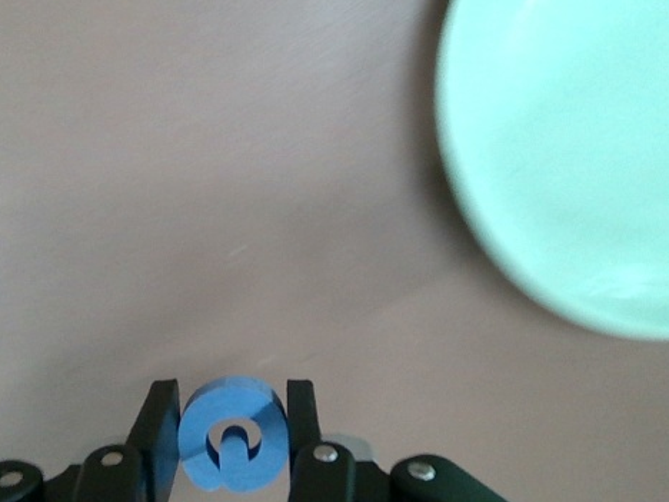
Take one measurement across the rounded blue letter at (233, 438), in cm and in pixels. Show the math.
True size: about 3.0 cm
Opposite edges: (233, 376), (233, 491)
Size in the image = 491 - 376 = 115 px
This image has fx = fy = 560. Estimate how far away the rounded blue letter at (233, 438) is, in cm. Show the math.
Distance = focal length * true size / size in the image = 560 * 3.0 / 115 = 14.6 cm
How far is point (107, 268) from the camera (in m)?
0.228
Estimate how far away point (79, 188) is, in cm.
22.3
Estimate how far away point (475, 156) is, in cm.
21.6
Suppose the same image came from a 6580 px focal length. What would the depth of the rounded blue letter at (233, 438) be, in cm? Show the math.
Distance = focal length * true size / size in the image = 6580 * 3.0 / 115 = 171.7 cm
